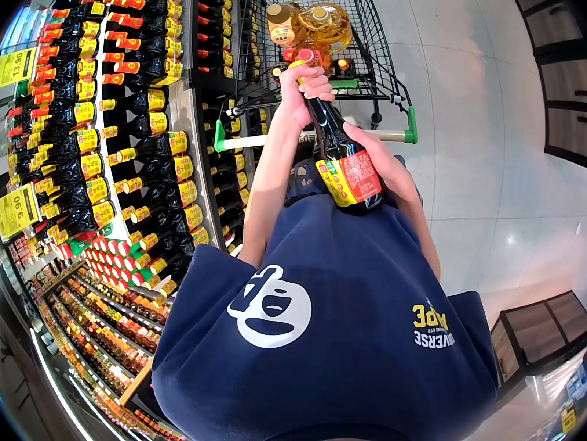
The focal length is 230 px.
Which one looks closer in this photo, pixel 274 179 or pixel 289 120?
pixel 289 120

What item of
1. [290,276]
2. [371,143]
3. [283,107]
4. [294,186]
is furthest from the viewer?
[294,186]

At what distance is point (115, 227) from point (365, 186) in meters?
0.87

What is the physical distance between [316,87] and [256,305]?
31.0 centimetres

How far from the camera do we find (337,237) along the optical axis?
0.957 feet

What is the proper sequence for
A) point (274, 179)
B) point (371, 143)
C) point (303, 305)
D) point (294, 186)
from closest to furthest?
point (303, 305)
point (371, 143)
point (274, 179)
point (294, 186)

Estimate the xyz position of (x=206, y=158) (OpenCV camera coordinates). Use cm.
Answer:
(-30.5, -21.7, 73.6)

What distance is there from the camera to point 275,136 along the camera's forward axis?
1.167 ft

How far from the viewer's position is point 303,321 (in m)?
0.21

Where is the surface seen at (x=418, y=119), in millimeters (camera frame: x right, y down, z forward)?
(788, -635, 1167)

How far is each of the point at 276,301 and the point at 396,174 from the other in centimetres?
24.3

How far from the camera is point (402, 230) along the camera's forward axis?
12.72 inches

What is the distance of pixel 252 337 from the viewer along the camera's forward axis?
0.646ft

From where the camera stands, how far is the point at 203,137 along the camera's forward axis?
70.0cm

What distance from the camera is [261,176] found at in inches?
15.12

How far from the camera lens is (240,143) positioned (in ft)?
1.89

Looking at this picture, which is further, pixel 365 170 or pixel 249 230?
pixel 249 230

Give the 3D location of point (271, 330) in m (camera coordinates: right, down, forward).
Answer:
(-0.022, 0.107, 0.202)

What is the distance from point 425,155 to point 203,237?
1348 mm

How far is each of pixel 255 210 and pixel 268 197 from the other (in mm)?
32

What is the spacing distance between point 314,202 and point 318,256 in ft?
0.40

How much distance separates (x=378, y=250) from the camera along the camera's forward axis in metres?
0.28

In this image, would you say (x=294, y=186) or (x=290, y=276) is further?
(x=294, y=186)
